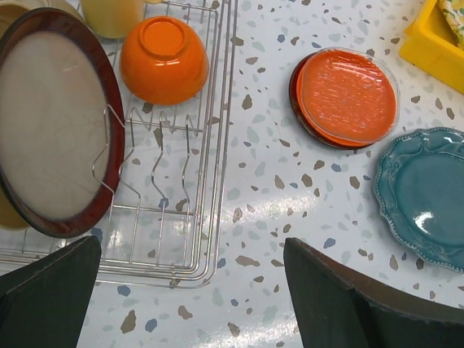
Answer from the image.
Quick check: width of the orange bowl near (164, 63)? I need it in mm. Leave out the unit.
107

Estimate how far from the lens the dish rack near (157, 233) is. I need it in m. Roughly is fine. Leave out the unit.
0.39

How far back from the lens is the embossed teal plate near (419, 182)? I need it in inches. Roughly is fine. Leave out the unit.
18

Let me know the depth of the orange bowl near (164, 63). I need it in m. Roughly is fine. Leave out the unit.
0.37

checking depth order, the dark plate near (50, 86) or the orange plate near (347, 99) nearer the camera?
dark plate

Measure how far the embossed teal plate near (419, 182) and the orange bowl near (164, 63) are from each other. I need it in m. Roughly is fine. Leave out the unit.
0.39

